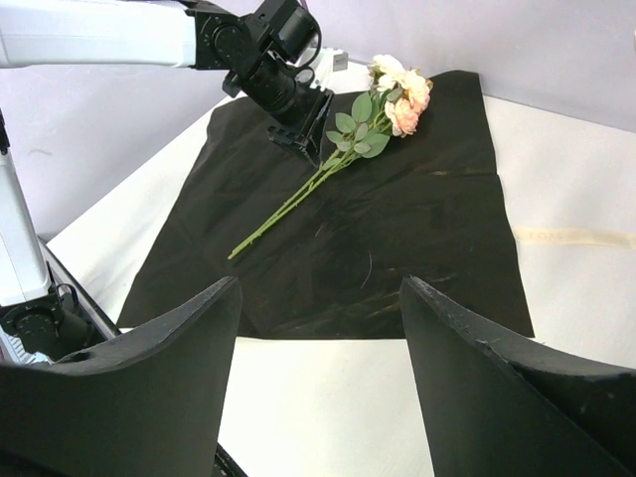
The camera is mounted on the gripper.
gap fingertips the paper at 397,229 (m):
0.431
